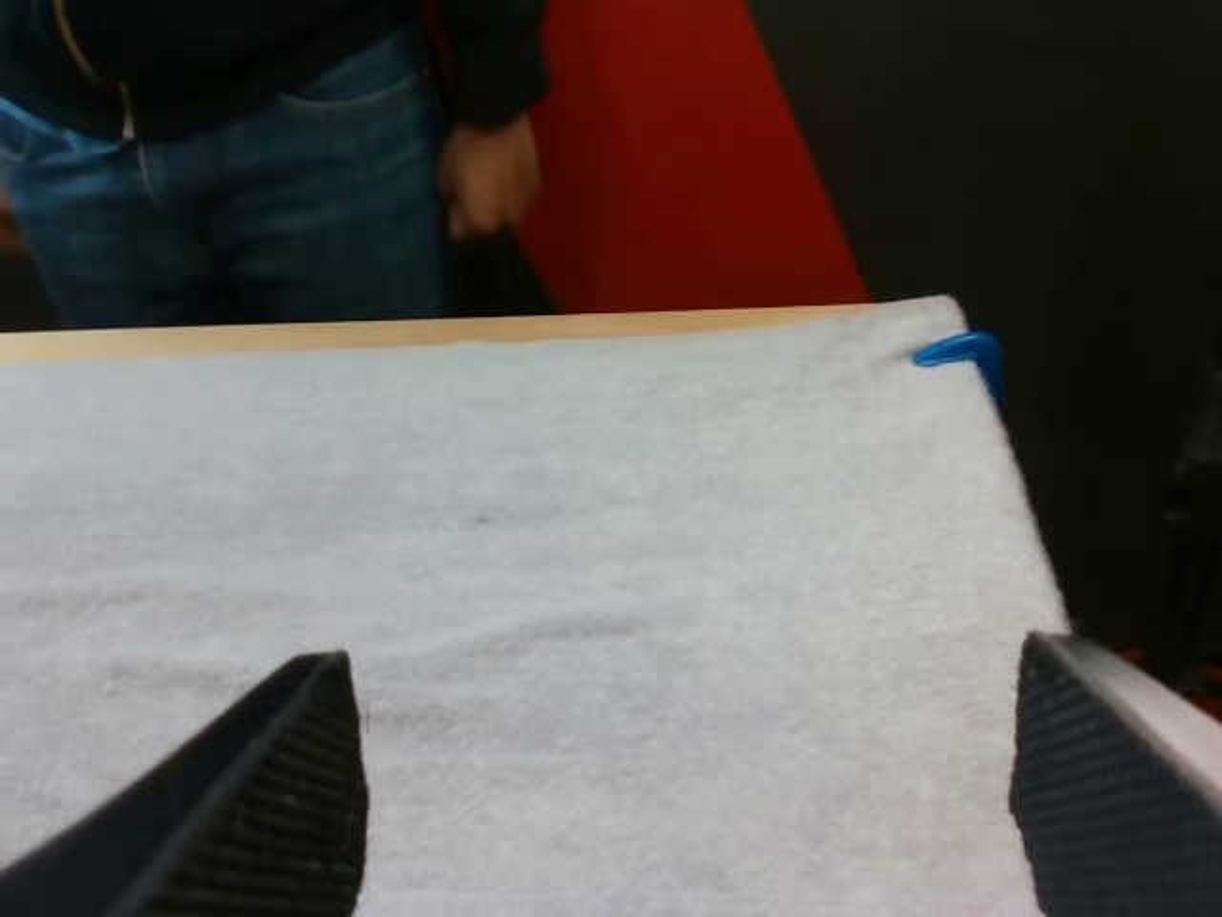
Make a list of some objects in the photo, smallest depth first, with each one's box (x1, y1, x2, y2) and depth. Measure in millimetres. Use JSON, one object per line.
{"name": "white cloth", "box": [0, 300, 1062, 917], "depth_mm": 571}
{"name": "blue clip", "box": [913, 331, 1004, 409], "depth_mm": 746}

